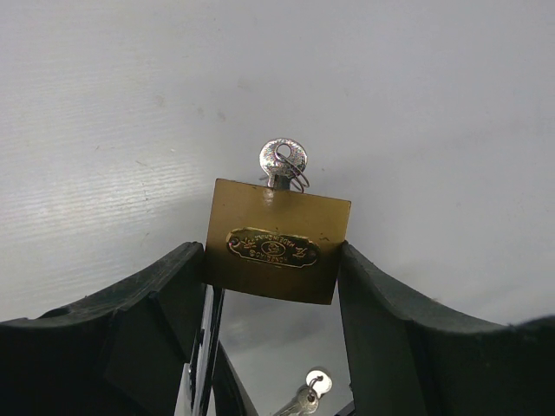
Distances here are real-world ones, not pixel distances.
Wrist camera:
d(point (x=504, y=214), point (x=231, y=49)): 308 millimeters.
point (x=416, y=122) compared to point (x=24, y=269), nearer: Point (x=24, y=269).
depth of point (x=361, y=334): 94 millimeters.
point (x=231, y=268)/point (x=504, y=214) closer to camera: Point (x=231, y=268).
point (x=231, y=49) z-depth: 267 millimeters.
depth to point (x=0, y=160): 227 millimeters.
